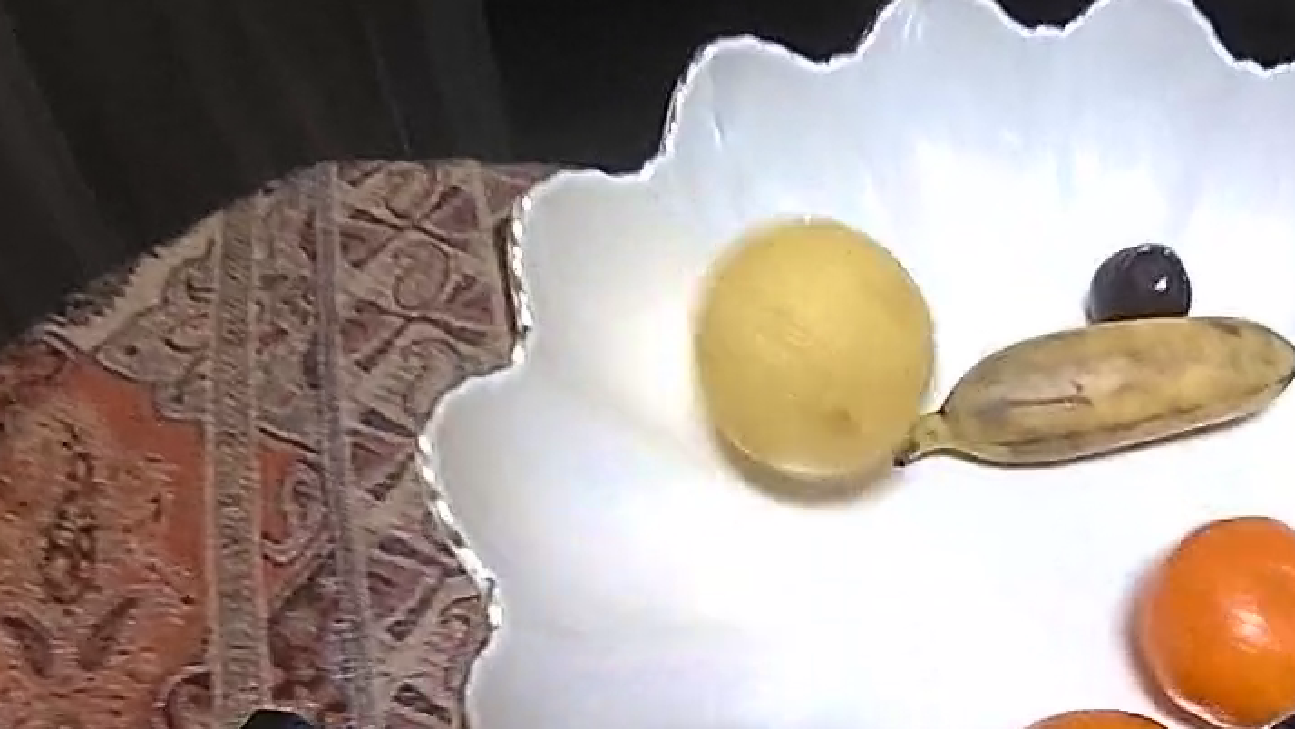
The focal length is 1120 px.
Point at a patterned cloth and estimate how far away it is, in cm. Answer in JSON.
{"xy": [171, 481], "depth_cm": 27.7}
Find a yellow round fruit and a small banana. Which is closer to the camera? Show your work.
Yellow round fruit: pixel (815, 354), depth ≈ 22.8 cm
Small banana: pixel (1114, 394), depth ≈ 25.4 cm
Comparison: 22.8 < 25.4
Closer to the camera: yellow round fruit
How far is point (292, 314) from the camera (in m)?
0.311
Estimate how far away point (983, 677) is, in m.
0.243
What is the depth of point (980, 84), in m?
0.290
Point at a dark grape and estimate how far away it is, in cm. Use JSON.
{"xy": [1141, 285], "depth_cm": 27.6}
